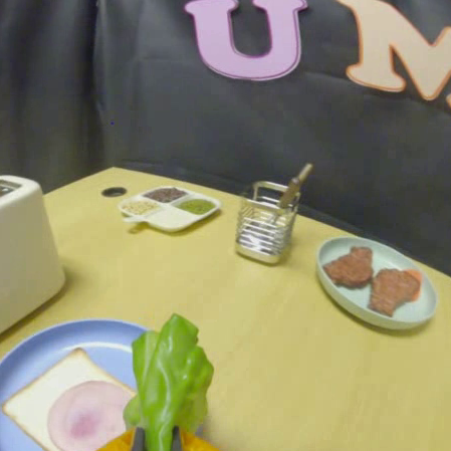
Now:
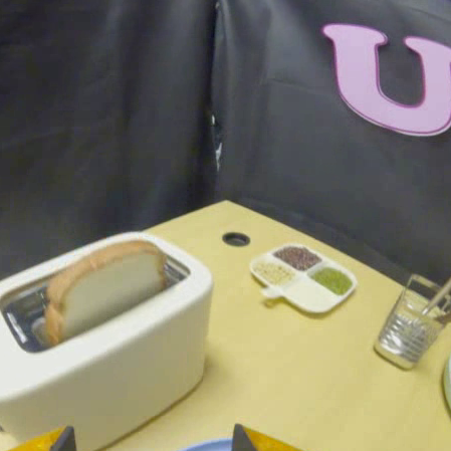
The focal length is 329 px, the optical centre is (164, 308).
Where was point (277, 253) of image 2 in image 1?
[146, 194]
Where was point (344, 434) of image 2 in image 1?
[205, 321]
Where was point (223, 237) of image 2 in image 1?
[102, 192]
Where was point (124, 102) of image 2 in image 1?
[13, 96]
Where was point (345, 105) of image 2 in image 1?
[205, 67]
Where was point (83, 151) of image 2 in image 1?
out of view
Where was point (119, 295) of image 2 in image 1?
out of view
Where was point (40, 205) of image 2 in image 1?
out of view
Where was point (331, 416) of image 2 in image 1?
[190, 307]
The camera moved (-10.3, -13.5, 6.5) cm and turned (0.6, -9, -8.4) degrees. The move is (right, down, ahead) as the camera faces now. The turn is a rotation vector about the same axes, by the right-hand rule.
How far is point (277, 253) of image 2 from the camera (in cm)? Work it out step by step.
In image 1: (146, 194)
Lens distortion: too large to triangulate
Estimated depth: about 55.8 cm
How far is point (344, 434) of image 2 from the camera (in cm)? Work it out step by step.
In image 1: (205, 321)
Lens distortion: too large to triangulate
Estimated depth: about 31.8 cm
